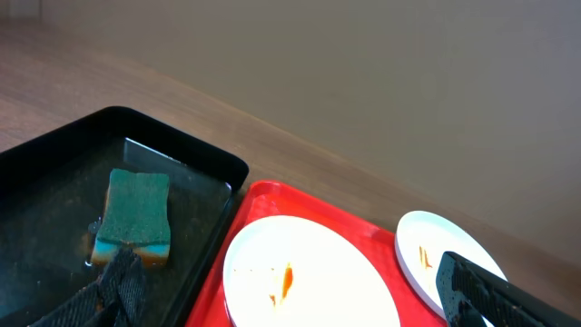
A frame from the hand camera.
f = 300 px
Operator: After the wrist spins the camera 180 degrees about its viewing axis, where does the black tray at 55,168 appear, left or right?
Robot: right
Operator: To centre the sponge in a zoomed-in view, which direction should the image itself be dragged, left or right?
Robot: right
